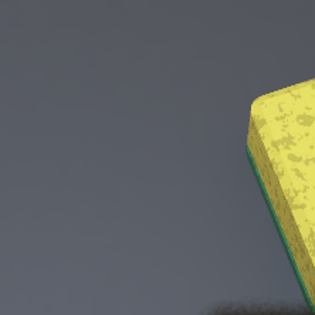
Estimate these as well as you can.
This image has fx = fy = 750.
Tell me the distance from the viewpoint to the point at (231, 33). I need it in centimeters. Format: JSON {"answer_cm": 19.0}
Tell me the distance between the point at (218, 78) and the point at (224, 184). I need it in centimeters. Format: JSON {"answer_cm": 2.8}
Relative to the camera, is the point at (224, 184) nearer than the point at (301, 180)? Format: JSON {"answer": false}
